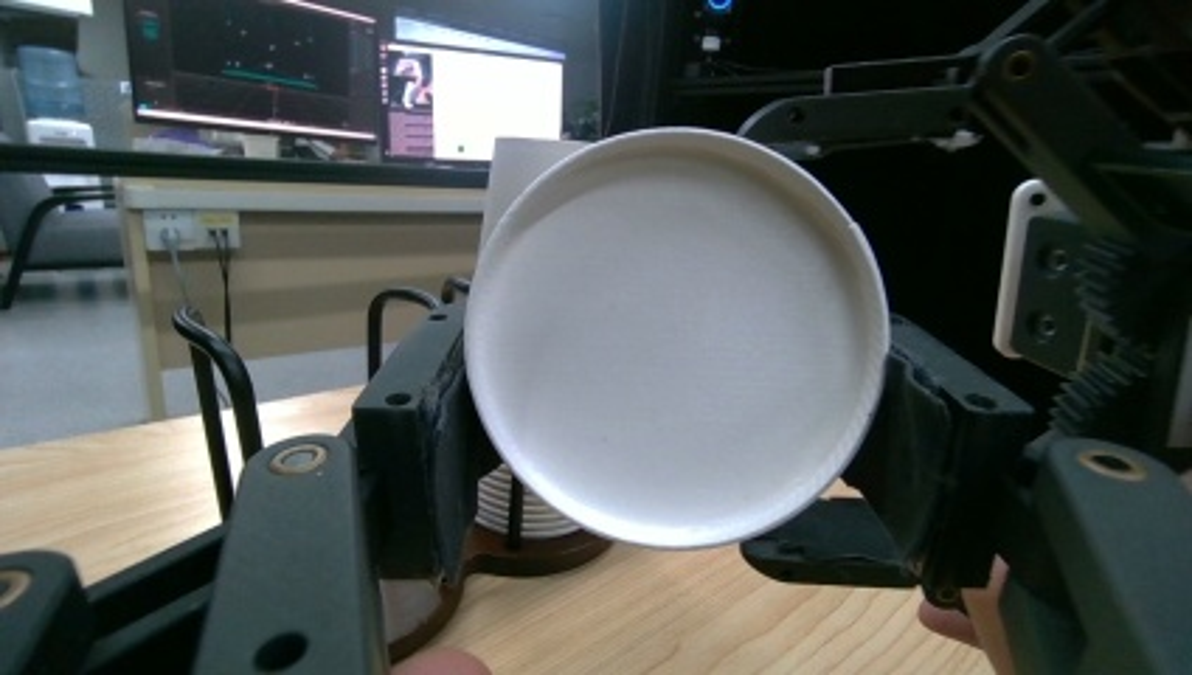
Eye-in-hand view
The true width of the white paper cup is 0.059 m.
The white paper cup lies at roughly 0.090 m from the camera.
